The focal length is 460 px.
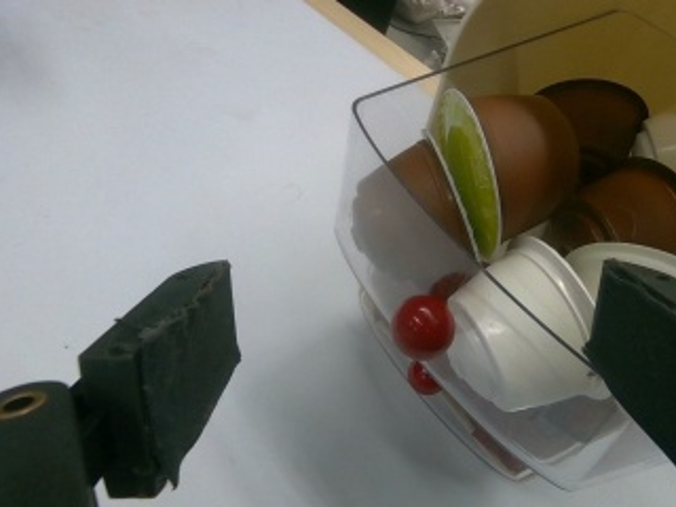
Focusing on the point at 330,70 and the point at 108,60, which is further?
the point at 330,70

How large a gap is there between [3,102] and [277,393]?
28.2 centimetres

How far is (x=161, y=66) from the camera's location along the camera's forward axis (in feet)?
1.280

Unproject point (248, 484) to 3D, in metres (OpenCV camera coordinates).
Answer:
(-0.040, 0.105, 0.209)

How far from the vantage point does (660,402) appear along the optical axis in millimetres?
73

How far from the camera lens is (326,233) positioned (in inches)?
12.24

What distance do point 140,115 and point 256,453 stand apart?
0.260m

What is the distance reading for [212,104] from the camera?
37.3cm

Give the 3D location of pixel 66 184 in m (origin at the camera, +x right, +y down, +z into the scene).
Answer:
(-0.169, -0.043, 0.296)

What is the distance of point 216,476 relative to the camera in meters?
0.209

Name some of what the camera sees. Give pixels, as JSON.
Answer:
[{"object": "white pod", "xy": [514, 322]}, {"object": "clear drawer", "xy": [387, 136]}, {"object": "small red knob", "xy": [423, 324]}, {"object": "green lid", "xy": [470, 176]}]

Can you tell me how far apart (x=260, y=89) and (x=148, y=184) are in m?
0.142

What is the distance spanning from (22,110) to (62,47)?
0.084m

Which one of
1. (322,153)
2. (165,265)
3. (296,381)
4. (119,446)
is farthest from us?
(322,153)

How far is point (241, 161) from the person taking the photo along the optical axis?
1.109 feet

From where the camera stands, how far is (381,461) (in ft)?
0.739

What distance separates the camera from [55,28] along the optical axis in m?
0.393
